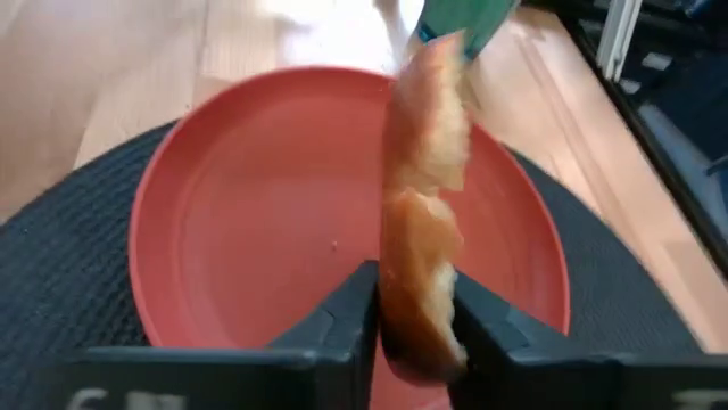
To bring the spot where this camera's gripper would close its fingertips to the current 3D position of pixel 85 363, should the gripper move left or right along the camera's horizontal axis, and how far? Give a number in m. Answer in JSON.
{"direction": "left", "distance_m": 0.037}

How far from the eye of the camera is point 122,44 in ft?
0.706

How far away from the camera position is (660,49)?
19.24 inches

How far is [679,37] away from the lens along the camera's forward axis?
1.582 feet

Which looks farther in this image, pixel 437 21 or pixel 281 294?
pixel 437 21

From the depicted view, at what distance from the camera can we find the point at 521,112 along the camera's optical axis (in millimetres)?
305

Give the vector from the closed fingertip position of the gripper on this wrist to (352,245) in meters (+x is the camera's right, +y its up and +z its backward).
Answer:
(-0.018, 0.000, -0.080)

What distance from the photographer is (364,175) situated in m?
0.213

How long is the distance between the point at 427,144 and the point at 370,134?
0.149 m

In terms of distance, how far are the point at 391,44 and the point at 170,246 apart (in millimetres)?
232

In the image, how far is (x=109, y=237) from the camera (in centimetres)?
15.8

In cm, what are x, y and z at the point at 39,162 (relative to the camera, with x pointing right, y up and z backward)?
(-15.0, 2.1, -16.7)

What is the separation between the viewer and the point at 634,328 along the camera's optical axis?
0.221 m

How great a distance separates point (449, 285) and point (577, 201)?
0.767 feet

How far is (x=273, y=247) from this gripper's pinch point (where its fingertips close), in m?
0.086

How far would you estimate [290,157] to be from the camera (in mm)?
199

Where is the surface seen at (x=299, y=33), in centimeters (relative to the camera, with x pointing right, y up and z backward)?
(-5.0, 12.8, -26.9)

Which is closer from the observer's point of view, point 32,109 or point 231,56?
point 32,109

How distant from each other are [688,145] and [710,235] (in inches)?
5.07

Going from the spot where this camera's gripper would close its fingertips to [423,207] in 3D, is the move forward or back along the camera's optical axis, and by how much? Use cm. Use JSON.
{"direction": "back", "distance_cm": 3.9}

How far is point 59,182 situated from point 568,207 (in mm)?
295

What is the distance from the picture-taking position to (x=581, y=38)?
40.7cm

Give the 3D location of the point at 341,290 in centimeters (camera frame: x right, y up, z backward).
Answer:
(-0.6, -1.8, -8.2)

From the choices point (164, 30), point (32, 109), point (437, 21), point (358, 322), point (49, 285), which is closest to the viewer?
point (358, 322)

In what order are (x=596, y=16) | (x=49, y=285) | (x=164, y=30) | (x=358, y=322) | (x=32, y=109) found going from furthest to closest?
(x=596, y=16) → (x=164, y=30) → (x=32, y=109) → (x=49, y=285) → (x=358, y=322)

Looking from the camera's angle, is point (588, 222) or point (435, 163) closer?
point (435, 163)

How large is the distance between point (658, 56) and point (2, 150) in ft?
2.197
